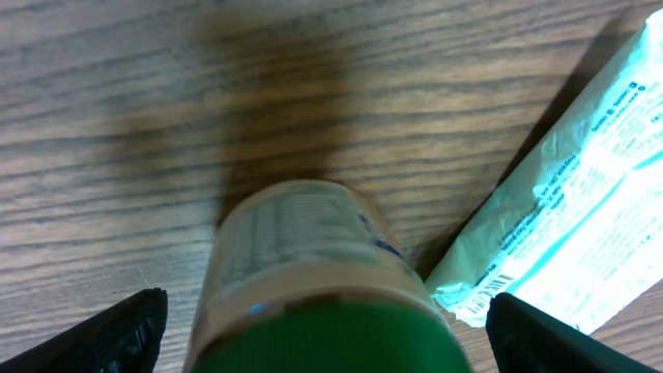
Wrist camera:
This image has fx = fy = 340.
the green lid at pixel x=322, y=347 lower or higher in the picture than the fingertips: lower
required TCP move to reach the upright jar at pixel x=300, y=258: 0.006 metres to the left, then 0.023 metres up, then 0.007 metres back
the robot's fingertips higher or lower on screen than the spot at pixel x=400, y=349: higher
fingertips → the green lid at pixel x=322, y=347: 0.037 metres
